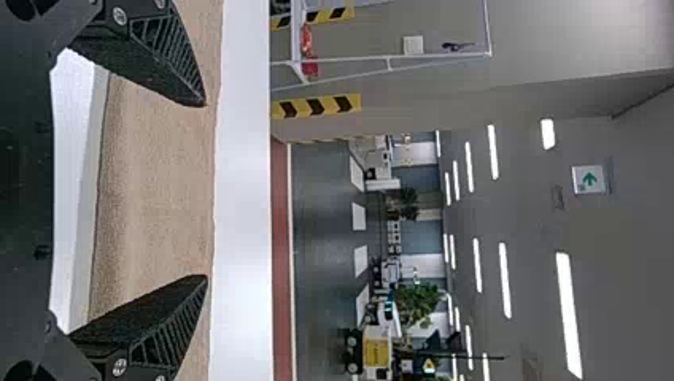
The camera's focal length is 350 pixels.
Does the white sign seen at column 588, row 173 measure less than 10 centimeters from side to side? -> No
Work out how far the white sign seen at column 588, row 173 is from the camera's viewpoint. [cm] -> Around 275.1 centimeters
